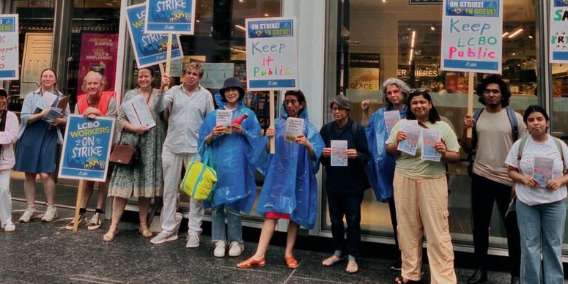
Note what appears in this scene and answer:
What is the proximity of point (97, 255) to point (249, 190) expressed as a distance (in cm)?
180

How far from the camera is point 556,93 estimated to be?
4983 millimetres

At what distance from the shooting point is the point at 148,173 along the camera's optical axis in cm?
548

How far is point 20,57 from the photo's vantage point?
7.78m

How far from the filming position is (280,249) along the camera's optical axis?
5.37 meters

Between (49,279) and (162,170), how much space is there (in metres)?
1.88

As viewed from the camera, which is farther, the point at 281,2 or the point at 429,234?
the point at 281,2

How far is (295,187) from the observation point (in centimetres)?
467

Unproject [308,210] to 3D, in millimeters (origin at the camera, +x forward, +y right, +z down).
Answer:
(4652, 264, 740)

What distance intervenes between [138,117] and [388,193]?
3.12 meters

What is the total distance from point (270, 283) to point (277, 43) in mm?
2489

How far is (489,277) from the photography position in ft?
14.8

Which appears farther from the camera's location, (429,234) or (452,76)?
(452,76)

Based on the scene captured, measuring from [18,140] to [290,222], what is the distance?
412 cm

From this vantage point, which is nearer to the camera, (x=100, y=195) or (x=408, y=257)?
(x=408, y=257)

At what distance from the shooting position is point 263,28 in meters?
4.69

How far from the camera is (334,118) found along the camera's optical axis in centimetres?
512

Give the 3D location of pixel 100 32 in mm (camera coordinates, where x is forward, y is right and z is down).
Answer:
(7244, -3061, -1835)

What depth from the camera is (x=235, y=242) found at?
501 cm

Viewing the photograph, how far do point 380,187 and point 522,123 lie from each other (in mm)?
1543

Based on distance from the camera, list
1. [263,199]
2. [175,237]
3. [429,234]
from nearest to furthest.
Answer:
[429,234] → [263,199] → [175,237]

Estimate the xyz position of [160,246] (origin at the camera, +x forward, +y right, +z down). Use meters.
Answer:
(5.26, -1.49, 1.26)

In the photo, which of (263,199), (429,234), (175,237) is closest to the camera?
(429,234)
